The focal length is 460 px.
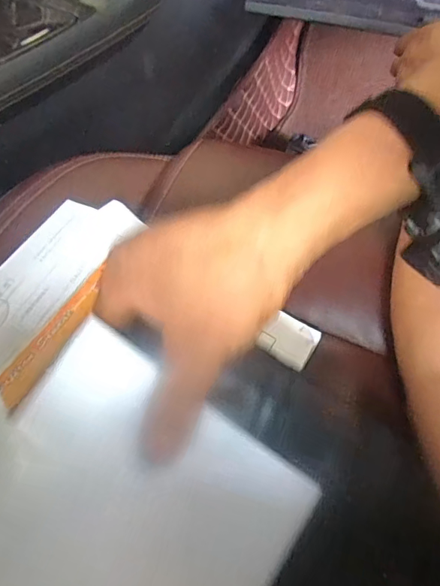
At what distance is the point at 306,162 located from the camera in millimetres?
210

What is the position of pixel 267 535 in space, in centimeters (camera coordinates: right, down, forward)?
(2.5, 11.8, 24.6)

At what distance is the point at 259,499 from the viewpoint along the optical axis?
0.245m

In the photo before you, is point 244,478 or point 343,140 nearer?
point 343,140

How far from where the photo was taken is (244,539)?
24.6 cm

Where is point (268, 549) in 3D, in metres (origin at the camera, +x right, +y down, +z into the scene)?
(0.026, 0.125, 0.246)

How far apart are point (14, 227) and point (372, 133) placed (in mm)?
321

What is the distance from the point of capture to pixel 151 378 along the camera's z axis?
23.2 cm

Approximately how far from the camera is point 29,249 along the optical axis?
340 millimetres

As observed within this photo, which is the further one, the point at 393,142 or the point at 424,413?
the point at 424,413

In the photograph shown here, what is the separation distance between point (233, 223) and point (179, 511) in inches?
5.66

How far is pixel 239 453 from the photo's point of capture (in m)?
0.242

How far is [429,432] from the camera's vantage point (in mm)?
260

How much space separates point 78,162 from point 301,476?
31.4 centimetres

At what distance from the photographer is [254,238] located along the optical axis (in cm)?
20.1

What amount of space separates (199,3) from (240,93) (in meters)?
0.140

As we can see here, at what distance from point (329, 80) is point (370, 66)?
0.296 ft

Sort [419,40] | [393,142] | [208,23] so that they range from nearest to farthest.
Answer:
[393,142] → [419,40] → [208,23]

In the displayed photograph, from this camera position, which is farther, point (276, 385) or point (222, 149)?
point (222, 149)

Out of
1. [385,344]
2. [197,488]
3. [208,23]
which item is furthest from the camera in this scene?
[208,23]

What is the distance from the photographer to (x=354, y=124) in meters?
0.206

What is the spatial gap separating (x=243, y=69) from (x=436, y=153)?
21.61 inches

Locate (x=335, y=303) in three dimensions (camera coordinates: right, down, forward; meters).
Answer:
(0.089, 0.005, 0.348)
